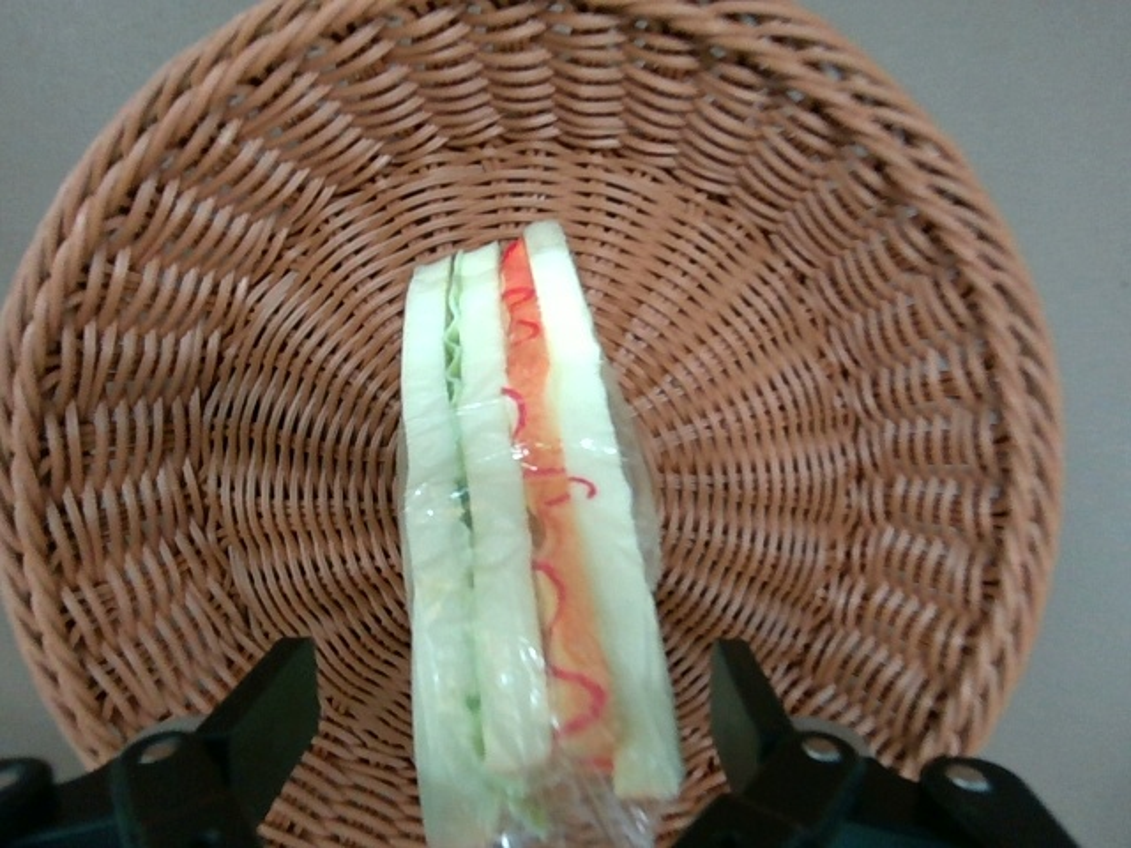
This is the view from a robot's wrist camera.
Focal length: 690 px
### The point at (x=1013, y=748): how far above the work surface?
0 mm

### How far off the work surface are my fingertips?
84 mm

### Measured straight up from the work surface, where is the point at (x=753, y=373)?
19 mm

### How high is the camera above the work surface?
238 mm

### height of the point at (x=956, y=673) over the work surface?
57 mm

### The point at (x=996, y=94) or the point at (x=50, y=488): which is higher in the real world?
the point at (x=50, y=488)

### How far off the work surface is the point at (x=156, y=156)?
55 mm

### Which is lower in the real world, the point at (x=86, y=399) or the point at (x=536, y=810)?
the point at (x=86, y=399)

